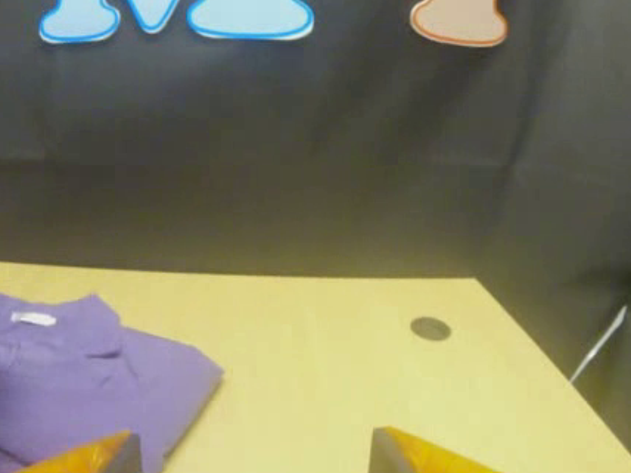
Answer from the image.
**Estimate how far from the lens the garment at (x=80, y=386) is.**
Approx. 37.2 cm.

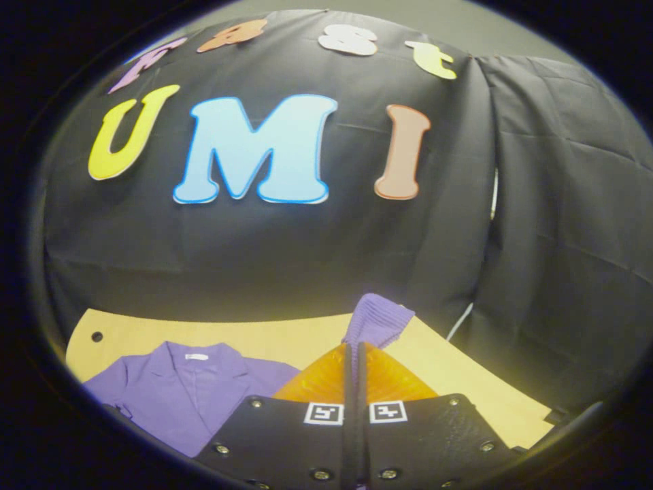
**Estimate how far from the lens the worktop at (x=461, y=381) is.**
Approx. 30.9 cm.

